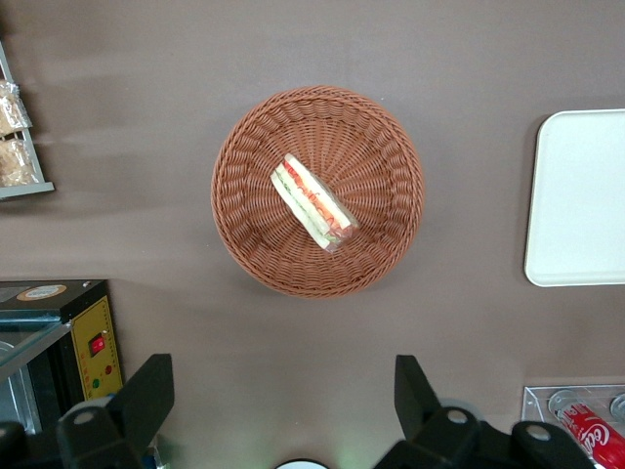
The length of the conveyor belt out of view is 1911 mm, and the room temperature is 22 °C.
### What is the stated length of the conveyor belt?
1911 mm

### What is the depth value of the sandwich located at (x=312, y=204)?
That's 481 mm.

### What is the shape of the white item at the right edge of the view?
Rectangular with rounded corners

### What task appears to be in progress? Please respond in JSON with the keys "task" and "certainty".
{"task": "handling packaged food, possibly moving an item into or out of a container", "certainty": "low"}

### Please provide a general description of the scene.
A wrapped sandwich lies in a woven basket on a greyish-brown surface, with a white tray to the right and wrapped packages on a rack to the left. A black and yellow appliance stands at the lower left, and a bottle with a red label lies in a clear container at the lower right. Black gripper parts are visible along the bottom edge.

